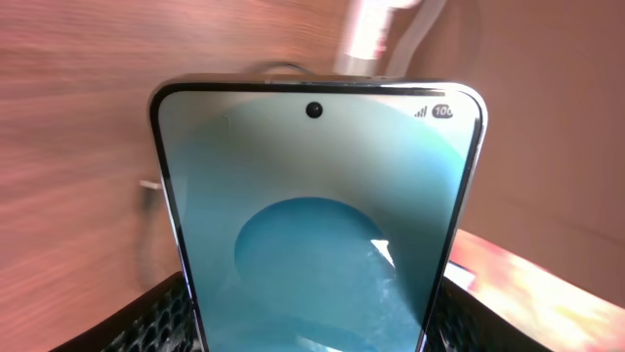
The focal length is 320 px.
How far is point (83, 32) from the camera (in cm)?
18.4
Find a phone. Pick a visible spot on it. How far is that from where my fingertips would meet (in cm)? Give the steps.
Where the fingertips would meet: pixel (309, 289), depth: about 9.5 cm
Phone: pixel (317, 165), depth: about 7.7 cm
Ahead = object depth - fingertip depth = 7.7 - 9.5 = -1.8 cm
Right of the fingertips: about 0.2 cm
Down from the fingertips: about -3.7 cm
Straight-line distance = sqrt(ahead^2 + right^2 + down^2) = sqrt((-1.8)^2 + 0.2^2 + (-3.7)^2) = 4.1 cm
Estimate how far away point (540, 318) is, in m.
2.06
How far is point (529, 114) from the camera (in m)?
0.66
